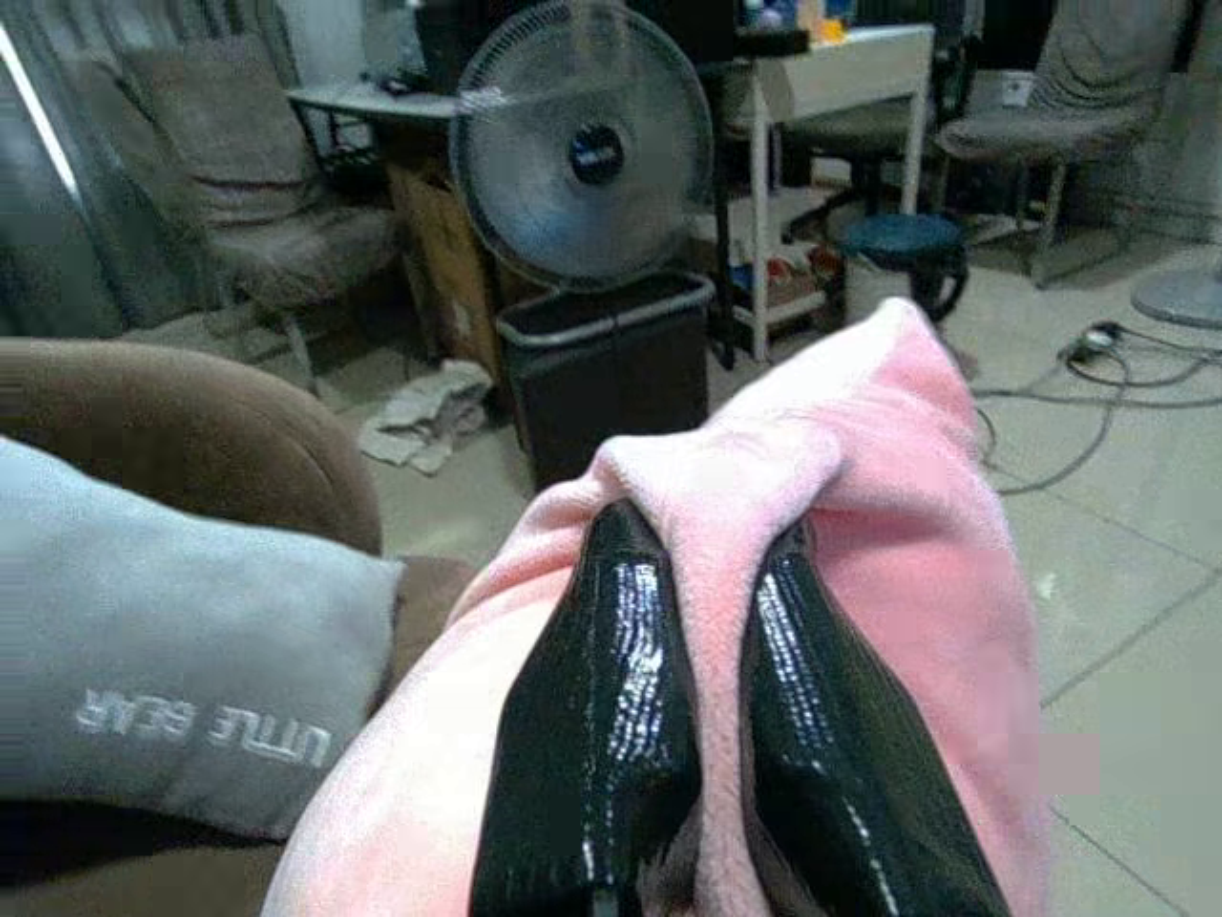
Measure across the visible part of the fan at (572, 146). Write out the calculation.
Actual span: about 44.0 cm
Edge pixels: (451, 146), (711, 146)
Span in the image = 711 - 451 = 260 px
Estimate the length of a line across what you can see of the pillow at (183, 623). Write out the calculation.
Actual span: about 19.9 cm
Edge pixels: (155, 810), (199, 519)
Span in the image = sqrt((199 - 155)^2 + (810 - 519)^2) = 294 px
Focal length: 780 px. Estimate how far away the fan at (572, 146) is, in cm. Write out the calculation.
Depth = focal length * actual span / span in the image = 780 * 44.0 / 260 = 132.0 cm
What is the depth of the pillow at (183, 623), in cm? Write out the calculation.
Depth = focal length * actual span / span in the image = 780 * 19.9 / 294 = 52.8 cm
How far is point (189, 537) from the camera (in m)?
0.57
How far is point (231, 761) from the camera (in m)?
0.51
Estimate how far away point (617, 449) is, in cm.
9.6
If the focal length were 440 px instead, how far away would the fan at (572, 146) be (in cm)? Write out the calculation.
Depth = focal length * actual span / span in the image = 440 * 44.0 / 260 = 74.5 cm
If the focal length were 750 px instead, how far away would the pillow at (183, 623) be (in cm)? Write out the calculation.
Depth = focal length * actual span / span in the image = 750 * 19.9 / 294 = 50.8 cm
